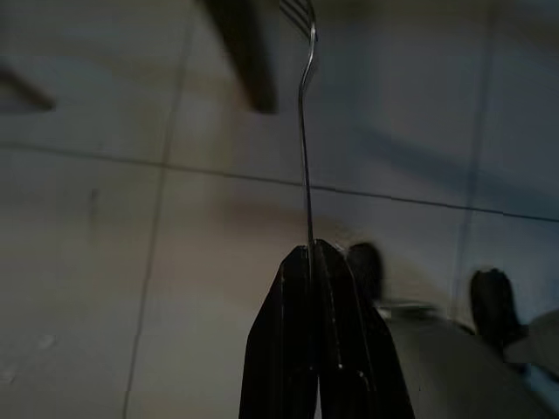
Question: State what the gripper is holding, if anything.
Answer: A metal fork.

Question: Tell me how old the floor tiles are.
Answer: Can't tell from the photo.

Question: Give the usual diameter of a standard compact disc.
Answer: 12 centimetres.

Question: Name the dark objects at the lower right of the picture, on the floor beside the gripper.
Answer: They look like a person's dark shoes.

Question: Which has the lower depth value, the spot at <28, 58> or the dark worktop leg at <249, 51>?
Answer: the dark worktop leg at <249, 51>

